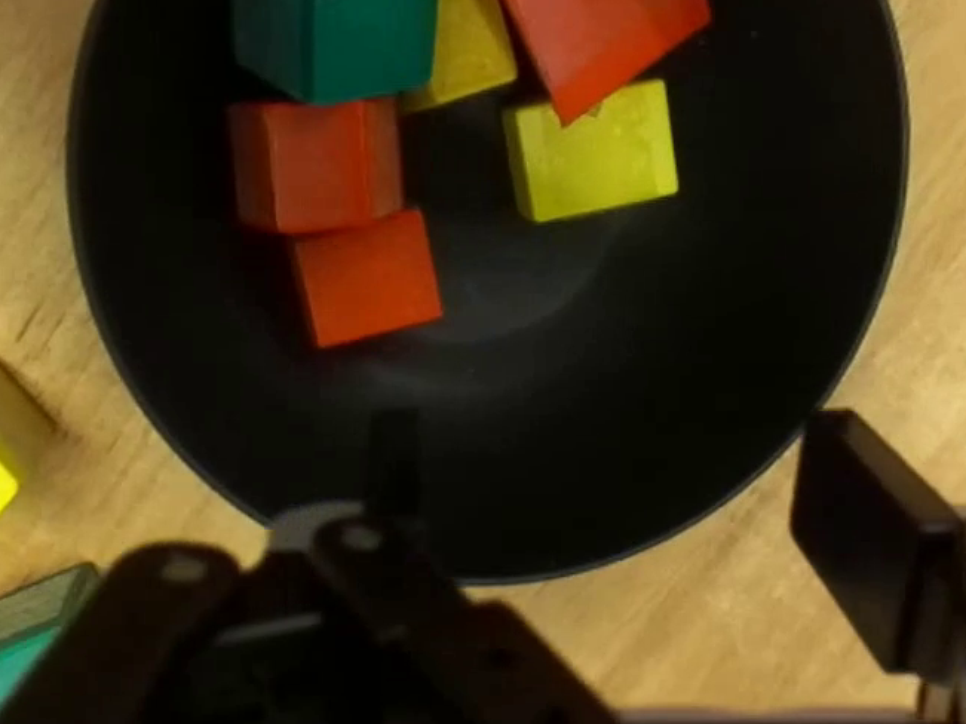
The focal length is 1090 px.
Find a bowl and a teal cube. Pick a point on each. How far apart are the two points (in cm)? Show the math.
Bowl: pixel (625, 365), depth ≈ 27.4 cm
Teal cube: pixel (334, 2), depth ≈ 21.7 cm
Offset in the image plane ≈ 9.9 cm
Depth offset = 27.4 − 21.7 = 5.7 cm
Straight-line distance = √(offset in the image plane² + depth offset²) = √(9.9² + 5.7²) = 11.4 cm
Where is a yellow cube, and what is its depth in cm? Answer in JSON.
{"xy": [472, 66], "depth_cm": 24.6}
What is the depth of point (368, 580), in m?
0.114
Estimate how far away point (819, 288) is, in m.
0.243
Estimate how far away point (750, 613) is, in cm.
32.8
